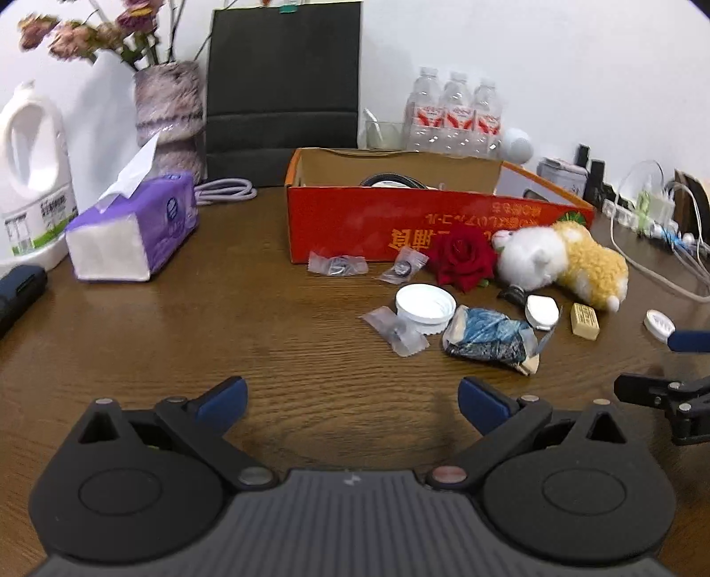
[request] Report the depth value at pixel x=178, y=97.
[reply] 42.5 cm
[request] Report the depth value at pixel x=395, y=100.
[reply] 56.7 cm
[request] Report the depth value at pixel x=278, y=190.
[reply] 50.4 cm
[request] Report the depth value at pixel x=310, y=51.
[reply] 41.7 cm
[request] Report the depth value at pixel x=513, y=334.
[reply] 18.3 cm
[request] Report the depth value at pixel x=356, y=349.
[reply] 20.4 cm
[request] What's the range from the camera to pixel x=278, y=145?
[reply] 49.0 cm
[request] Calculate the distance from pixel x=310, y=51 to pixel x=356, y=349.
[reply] 47.8 cm
